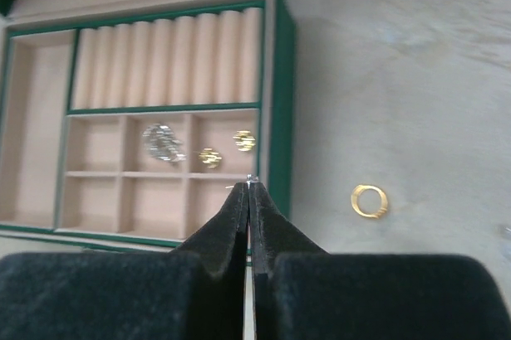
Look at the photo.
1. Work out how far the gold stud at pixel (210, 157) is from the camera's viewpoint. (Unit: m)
0.236 m, roughly.
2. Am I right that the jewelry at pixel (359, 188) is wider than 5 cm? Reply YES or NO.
NO
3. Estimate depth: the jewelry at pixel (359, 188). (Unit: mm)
247 mm or so.
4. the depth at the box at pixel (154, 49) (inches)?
Roughly 9.7 in from the viewpoint.
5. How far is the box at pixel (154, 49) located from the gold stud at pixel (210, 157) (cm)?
Straight line: 8.5 cm.
